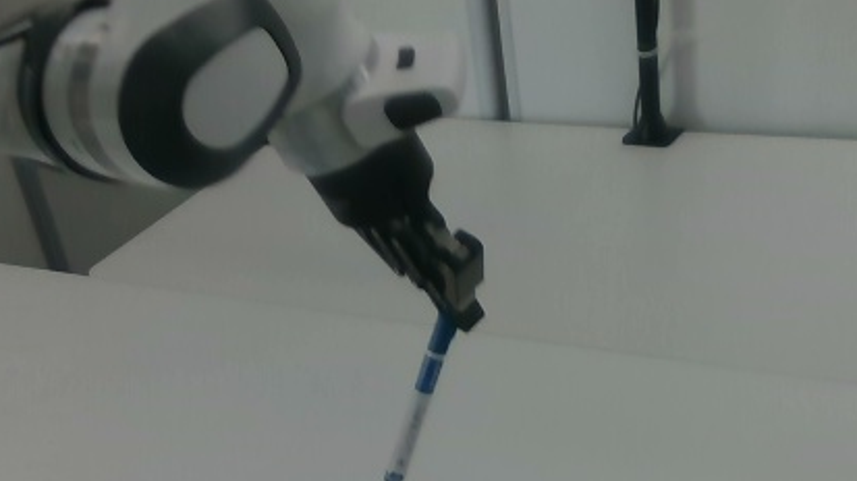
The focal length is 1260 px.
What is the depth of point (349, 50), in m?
0.726
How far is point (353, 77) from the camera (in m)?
0.730
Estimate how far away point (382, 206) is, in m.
0.790
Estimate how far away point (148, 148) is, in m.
0.650
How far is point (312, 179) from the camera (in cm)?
78.7
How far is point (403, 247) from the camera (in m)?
0.829
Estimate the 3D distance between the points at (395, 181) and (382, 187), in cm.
0.9
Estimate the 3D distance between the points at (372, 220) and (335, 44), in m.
0.120
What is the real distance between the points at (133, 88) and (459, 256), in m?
0.244
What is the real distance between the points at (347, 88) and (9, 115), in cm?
18.9
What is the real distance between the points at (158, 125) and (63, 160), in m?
0.102
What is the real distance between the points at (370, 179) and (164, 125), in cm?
16.3
